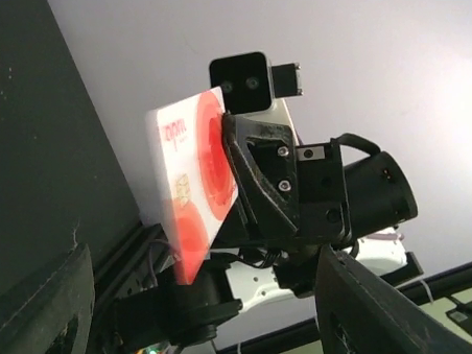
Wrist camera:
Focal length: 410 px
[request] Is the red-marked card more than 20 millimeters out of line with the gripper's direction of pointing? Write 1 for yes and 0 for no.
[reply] 0
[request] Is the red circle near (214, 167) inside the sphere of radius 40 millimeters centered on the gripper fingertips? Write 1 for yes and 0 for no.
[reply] 0
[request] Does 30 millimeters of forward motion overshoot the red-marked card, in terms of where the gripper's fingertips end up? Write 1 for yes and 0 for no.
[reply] 0
